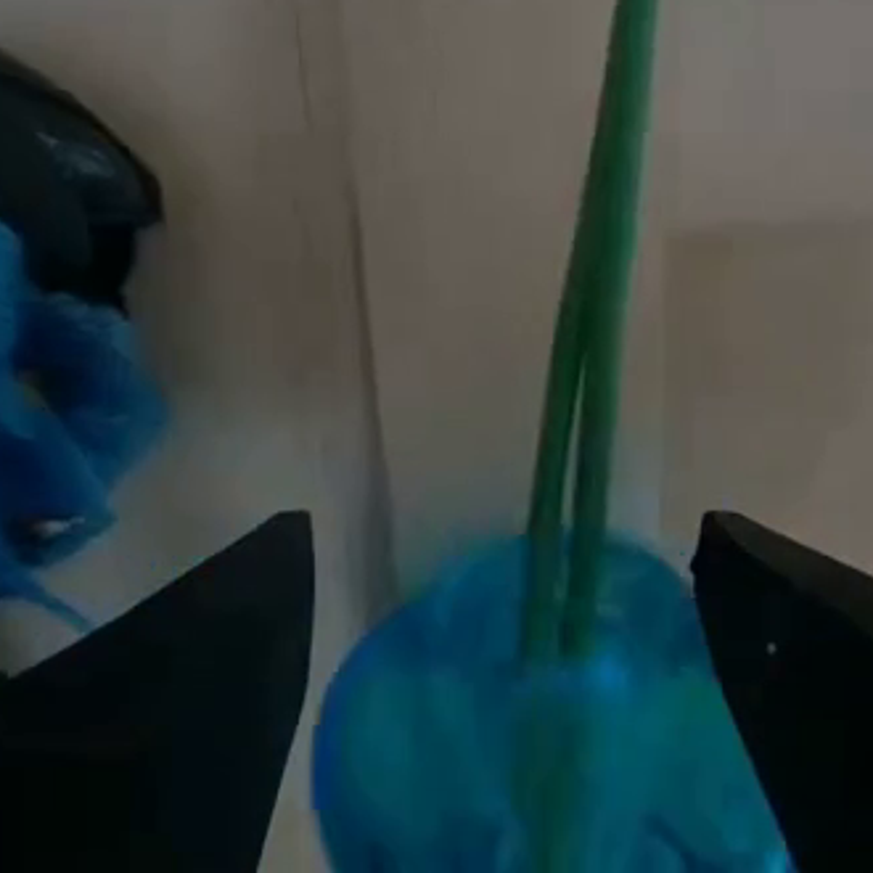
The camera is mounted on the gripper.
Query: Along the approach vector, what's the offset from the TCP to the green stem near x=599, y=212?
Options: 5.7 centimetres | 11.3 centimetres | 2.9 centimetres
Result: 2.9 centimetres
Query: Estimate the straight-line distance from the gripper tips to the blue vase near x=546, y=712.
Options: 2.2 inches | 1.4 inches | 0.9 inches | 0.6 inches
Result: 1.4 inches
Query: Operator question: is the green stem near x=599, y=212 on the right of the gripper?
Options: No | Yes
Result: Yes
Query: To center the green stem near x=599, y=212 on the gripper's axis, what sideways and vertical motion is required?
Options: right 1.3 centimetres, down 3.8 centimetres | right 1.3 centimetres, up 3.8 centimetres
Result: right 1.3 centimetres, up 3.8 centimetres
